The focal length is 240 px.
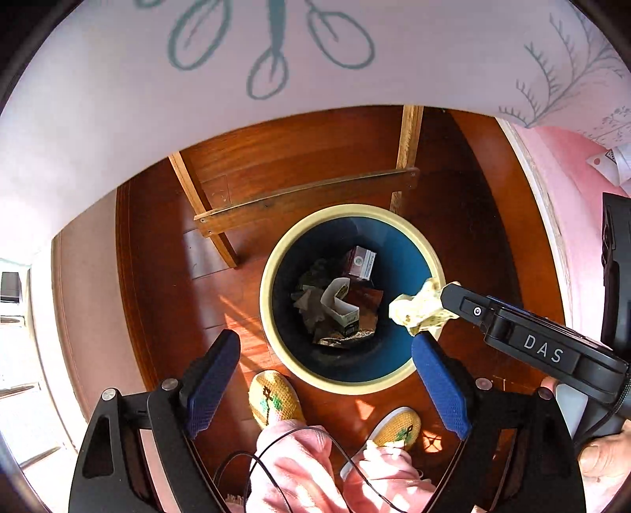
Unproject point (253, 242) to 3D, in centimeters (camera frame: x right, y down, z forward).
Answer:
(-16.5, -6.5, 54.0)

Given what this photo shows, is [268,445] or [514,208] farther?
[514,208]

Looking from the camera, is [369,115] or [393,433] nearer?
[393,433]

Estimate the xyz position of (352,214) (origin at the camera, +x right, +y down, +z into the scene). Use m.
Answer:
(0.037, -0.075, 0.320)

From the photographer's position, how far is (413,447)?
1.636 ft

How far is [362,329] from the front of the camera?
0.409m

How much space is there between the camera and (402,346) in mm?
330

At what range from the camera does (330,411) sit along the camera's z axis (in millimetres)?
501

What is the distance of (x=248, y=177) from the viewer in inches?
22.43

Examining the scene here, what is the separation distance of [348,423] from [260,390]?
8.96 inches

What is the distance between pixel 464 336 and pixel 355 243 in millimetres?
402

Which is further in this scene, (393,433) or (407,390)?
(407,390)

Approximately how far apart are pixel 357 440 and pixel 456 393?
576 mm

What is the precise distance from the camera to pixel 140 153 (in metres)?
0.046

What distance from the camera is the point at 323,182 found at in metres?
0.394

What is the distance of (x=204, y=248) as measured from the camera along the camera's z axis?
0.531 meters

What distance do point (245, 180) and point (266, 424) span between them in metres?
0.584
